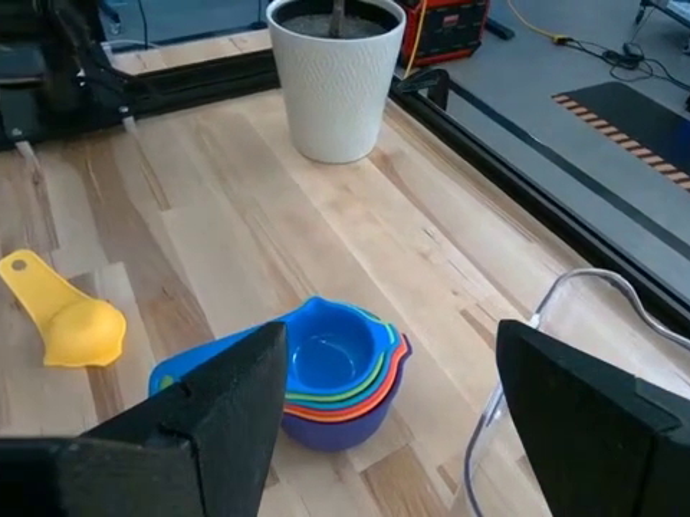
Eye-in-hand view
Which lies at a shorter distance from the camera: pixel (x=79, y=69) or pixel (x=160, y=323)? Pixel (x=160, y=323).
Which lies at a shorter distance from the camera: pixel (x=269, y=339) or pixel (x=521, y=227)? Pixel (x=269, y=339).
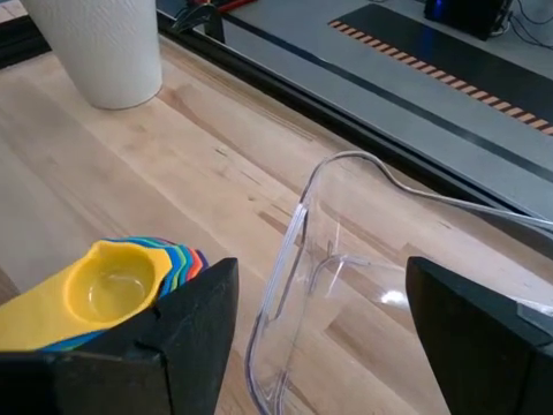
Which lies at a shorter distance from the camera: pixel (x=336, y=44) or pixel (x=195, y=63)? Pixel (x=195, y=63).
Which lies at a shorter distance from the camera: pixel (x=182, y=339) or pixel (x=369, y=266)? Pixel (x=182, y=339).
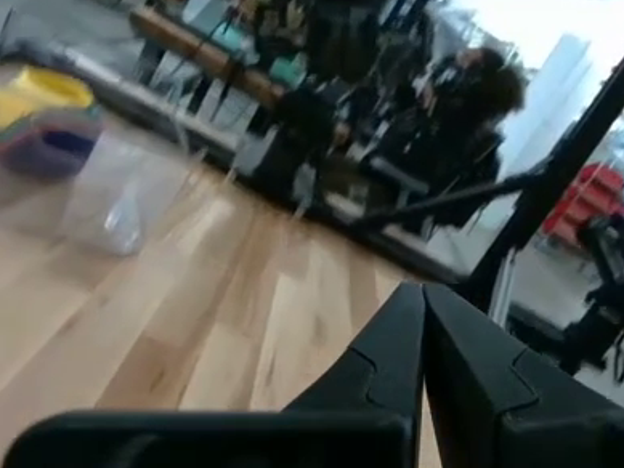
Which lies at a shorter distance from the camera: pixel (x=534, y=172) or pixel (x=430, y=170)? Pixel (x=534, y=172).
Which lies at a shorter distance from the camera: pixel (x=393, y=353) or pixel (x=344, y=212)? Pixel (x=393, y=353).
